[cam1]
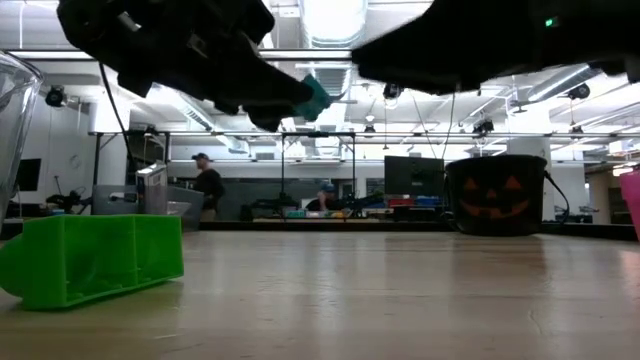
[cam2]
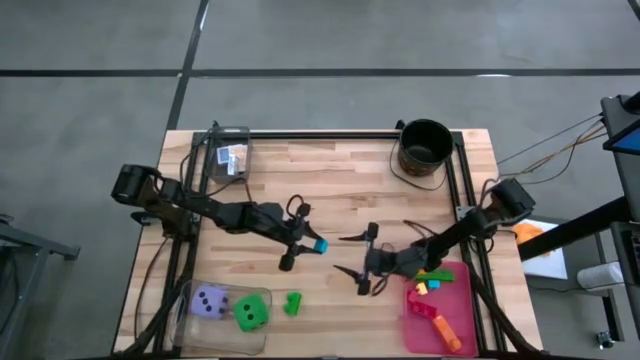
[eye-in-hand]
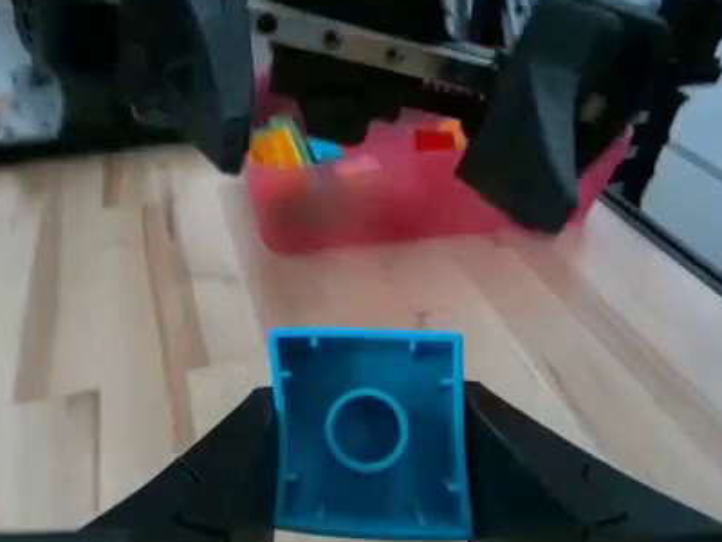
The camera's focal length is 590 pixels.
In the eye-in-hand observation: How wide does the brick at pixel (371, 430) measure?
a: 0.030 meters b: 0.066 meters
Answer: a
